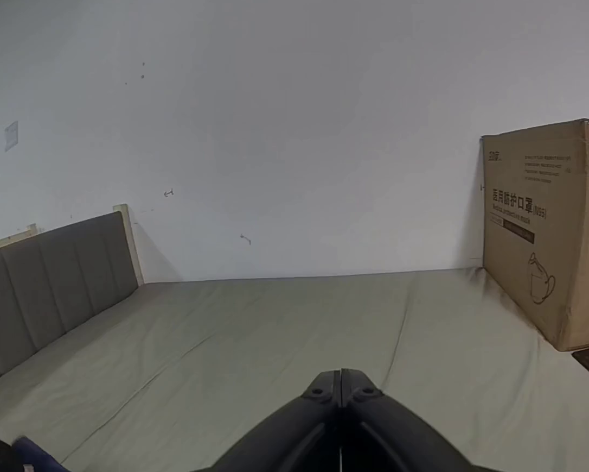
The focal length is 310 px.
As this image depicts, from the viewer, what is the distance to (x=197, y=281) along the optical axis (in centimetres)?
133.4

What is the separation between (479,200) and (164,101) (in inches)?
52.63

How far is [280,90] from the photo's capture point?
3.523ft

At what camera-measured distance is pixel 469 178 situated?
989 millimetres

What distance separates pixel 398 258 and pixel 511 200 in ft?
1.581

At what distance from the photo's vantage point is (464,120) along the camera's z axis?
37.27 inches

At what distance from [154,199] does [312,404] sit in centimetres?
137.9

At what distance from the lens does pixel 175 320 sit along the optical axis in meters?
0.930

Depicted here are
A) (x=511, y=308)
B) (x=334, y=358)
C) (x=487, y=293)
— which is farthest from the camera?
(x=487, y=293)

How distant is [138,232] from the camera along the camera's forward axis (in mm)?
1353

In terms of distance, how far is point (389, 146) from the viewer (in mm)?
1035

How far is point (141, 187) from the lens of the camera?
1296 millimetres

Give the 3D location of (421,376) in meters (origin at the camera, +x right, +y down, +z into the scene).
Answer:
(0.241, 0.274, 0.521)

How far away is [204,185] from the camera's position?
1.224m

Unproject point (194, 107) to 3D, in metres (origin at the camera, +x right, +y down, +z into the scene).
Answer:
(-0.418, -0.518, 1.160)

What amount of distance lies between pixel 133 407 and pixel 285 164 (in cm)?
91.5

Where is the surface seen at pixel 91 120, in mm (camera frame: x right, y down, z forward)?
(-1034, -576, 1285)

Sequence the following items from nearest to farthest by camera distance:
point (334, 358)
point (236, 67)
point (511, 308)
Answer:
point (334, 358) < point (511, 308) < point (236, 67)

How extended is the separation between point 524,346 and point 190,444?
2.312 feet

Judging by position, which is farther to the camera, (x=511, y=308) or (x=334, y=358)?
(x=511, y=308)

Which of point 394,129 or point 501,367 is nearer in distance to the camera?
point 501,367

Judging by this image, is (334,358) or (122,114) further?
(122,114)

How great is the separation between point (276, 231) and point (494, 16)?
3.994ft
